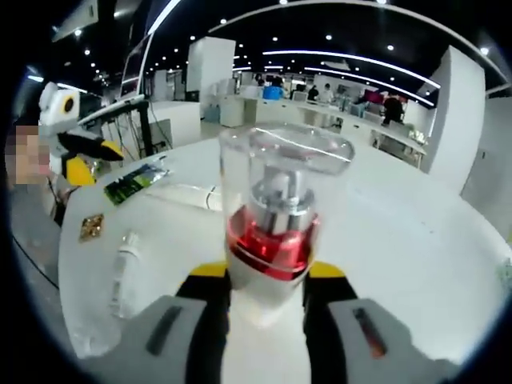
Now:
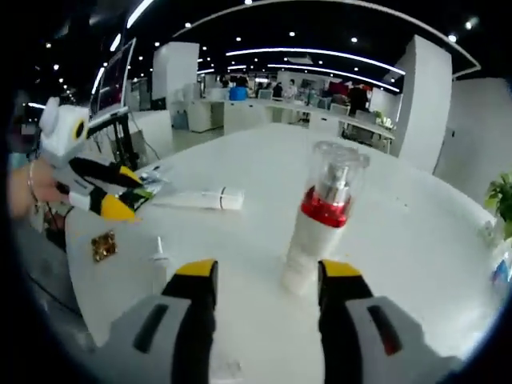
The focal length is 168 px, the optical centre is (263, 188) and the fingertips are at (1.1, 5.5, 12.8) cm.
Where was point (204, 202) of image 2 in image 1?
[192, 199]
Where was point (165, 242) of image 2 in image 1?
[141, 235]
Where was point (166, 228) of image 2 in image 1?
[151, 220]
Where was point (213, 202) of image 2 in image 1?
[201, 200]
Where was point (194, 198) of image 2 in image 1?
[187, 196]
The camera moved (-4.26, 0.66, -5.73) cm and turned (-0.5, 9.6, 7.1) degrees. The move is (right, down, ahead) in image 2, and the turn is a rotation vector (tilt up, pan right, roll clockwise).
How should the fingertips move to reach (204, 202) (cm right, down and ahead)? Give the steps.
Match in image 1: (192, 199)
Lens distortion: small
Without the rotation = (192, 199) rotated by (0.5, -9.6, -7.1) degrees = (158, 210)
Disparity in x = 158 - 204 = -46 px
Pixels from centre = 158 - 263 = -105 px
Depth = (focal length * move right - pixels from centre * move ahead) / disparity = (168 * (-4.26) - (-105) * (-5.73)) / (-46) = (-715.68 - 601.65) / (-46) = -1317.33 / (-46) = 28.6 cm
Right of the camera ≈ -10.6 cm
Down from the camera ≈ 2.6 cm
Offset = (right, down, depth) - fingertips = (-10.6, 2.6, 28.6) - (1.1, 5.5, 12.8) = (-11.7, -2.9, 15.8) cm
Between the fingers? no
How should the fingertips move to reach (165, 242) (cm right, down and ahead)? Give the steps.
Match in image 1: (141, 235)
Lens distortion: too large to triangulate
Depth ≈ 21.8 cm
Right of the camera ≈ -15.2 cm
Down from the camera ≈ 8.4 cm
Offset = (right, down, depth) - fingertips = (-15.2, 8.4, 21.8) - (1.1, 5.5, 12.8) = (-16.3, 2.9, 9.0) cm
Between the fingers? no
